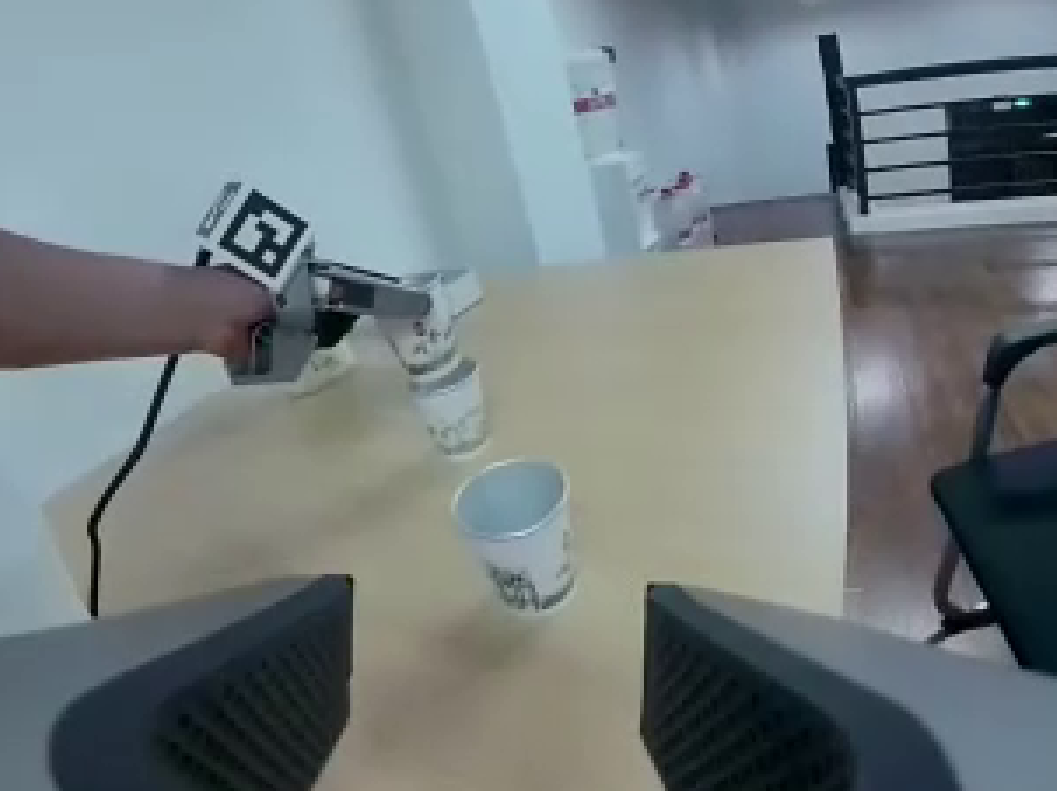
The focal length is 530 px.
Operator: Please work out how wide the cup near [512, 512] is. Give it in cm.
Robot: 5.7 cm.
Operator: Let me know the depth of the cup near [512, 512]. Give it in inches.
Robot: 13.8 in.
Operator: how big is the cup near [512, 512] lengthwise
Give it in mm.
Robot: 100 mm.
